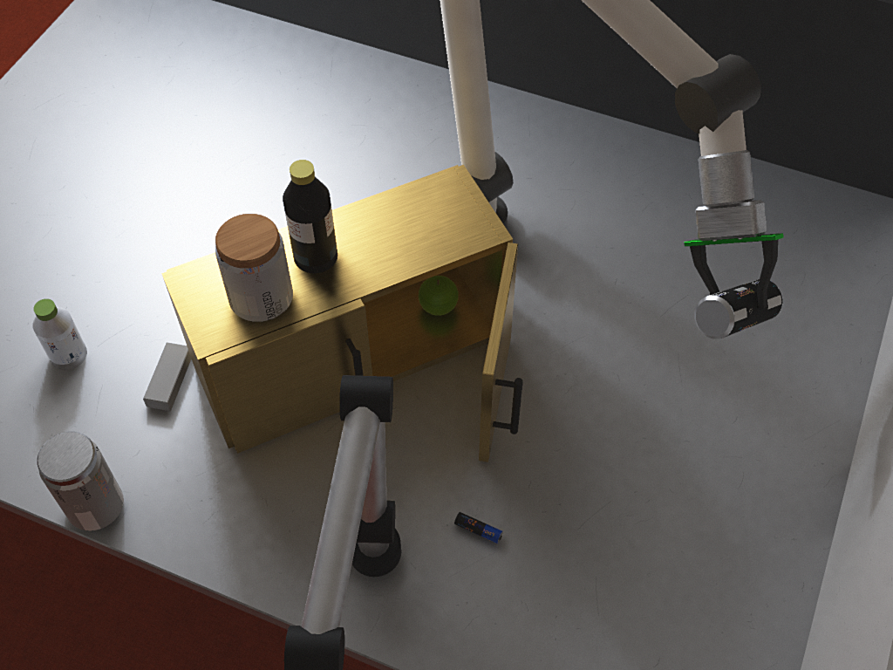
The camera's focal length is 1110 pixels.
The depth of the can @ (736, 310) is 132 cm.
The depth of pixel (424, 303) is 167 cm.
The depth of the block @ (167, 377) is 163 cm.
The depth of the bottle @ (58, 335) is 160 cm.
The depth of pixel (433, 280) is 168 cm.
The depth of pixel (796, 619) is 145 cm.
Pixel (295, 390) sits 153 cm from the camera.
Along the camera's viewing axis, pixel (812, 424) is 161 cm out.
